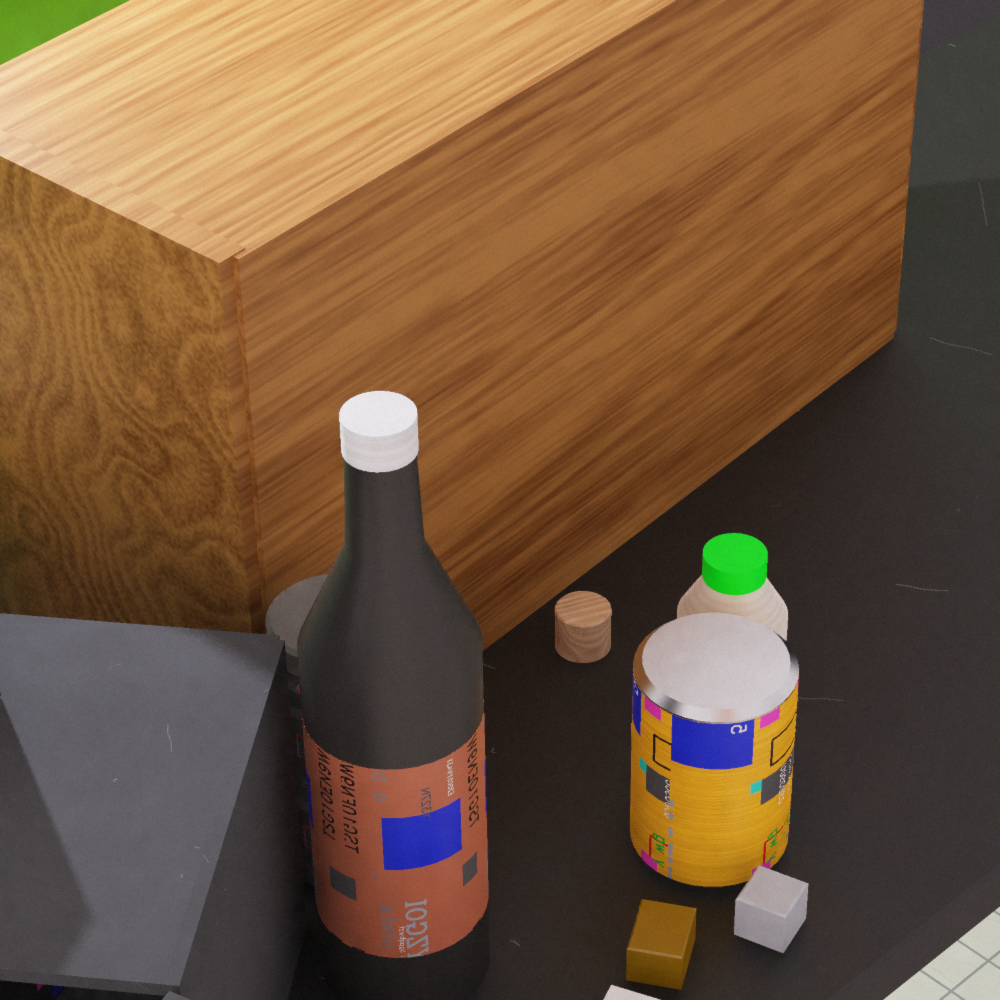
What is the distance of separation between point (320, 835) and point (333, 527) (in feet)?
0.529

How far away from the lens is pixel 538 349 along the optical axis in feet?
4.516

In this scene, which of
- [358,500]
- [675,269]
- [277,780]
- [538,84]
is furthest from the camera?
[675,269]

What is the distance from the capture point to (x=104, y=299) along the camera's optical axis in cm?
124.2

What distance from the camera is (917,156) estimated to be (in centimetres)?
182.7

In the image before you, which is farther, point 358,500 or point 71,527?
point 71,527

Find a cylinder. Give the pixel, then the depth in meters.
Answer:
(583,627), 1.424 meters

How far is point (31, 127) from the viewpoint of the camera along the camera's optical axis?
1.262 m

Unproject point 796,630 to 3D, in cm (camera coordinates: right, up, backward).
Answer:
(15.1, -6.7, -145.7)

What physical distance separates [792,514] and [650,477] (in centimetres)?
8.4

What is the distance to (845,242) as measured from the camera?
61.94 inches

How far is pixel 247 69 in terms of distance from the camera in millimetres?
1301

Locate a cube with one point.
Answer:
(770, 909)

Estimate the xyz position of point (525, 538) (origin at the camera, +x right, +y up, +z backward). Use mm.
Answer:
(13, -19, -1436)

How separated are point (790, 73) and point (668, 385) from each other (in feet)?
0.564

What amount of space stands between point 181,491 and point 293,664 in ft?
0.331

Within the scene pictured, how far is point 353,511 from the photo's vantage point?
1.114m

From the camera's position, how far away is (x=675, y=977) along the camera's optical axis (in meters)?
1.258

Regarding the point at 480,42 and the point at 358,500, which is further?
the point at 480,42
